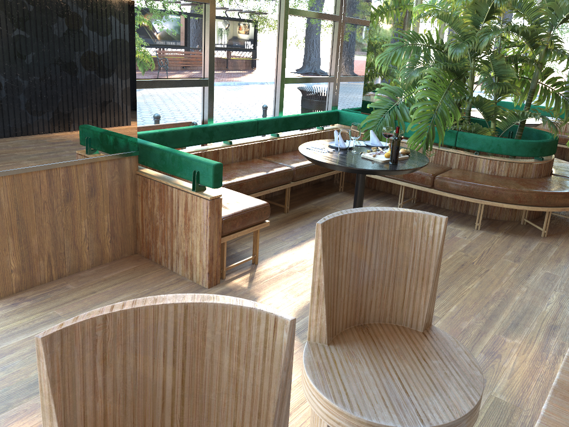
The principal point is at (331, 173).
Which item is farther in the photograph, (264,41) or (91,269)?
(264,41)

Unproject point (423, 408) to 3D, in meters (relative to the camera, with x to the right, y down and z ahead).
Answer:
(0.25, 0.63, 1.32)

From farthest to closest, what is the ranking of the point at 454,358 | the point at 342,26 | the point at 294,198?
the point at 342,26, the point at 294,198, the point at 454,358

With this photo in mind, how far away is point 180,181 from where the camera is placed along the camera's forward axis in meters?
3.36

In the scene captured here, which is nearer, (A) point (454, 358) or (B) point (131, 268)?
(A) point (454, 358)

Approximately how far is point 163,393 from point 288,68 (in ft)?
15.0

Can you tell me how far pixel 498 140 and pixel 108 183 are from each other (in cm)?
355

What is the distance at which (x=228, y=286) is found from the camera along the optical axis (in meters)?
3.31

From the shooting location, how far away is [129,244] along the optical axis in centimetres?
361

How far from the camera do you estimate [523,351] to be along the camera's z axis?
9.39 ft

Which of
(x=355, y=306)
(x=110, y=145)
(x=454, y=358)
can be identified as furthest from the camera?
(x=110, y=145)

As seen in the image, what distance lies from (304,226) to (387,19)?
2.86m

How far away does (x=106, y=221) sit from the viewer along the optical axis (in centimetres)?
342

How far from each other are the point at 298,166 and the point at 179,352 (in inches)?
146

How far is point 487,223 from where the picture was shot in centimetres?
495

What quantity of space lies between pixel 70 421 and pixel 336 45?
209 inches

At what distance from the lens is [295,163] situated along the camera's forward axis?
477cm

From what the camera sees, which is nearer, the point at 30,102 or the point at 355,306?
the point at 355,306

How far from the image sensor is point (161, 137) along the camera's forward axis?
3.91 meters

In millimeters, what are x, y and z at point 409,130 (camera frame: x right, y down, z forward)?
(848, -470, 5390)

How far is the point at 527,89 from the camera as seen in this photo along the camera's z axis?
5.85 meters

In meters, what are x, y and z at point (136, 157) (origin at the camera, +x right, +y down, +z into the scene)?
(-1.38, -0.12, 3.50)

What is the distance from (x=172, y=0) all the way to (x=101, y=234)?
1.91 metres
